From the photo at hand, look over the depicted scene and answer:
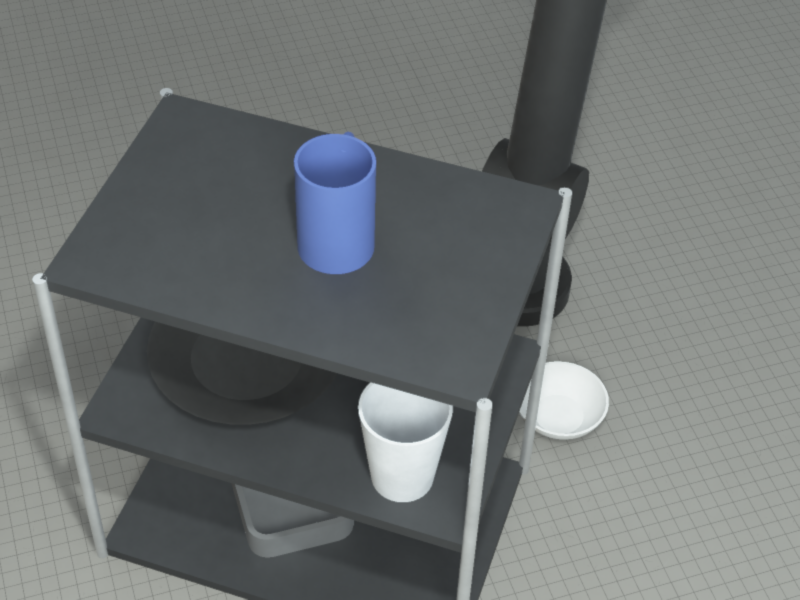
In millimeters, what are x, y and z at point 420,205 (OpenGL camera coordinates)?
(20, 90, -1436)

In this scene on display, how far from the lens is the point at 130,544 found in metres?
1.703

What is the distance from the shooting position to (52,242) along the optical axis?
202.8 centimetres

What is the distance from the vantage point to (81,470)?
5.173 feet

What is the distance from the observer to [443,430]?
55.15 inches

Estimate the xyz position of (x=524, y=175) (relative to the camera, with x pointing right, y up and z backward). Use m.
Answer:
(0.149, 0.149, -1.801)

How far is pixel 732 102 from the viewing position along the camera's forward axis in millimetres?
2252

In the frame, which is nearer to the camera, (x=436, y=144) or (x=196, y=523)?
(x=196, y=523)

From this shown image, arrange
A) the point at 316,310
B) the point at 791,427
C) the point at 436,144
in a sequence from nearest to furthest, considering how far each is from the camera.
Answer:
the point at 316,310 < the point at 791,427 < the point at 436,144

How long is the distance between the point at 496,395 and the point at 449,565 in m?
0.238

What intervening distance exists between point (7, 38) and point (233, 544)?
3.265 feet

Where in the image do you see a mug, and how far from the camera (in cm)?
(335, 212), 131.5 cm

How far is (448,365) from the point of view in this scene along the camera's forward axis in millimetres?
1308

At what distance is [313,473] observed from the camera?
4.926 feet

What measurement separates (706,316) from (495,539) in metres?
0.460

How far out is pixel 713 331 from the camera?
6.409 feet

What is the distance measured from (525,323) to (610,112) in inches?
17.65
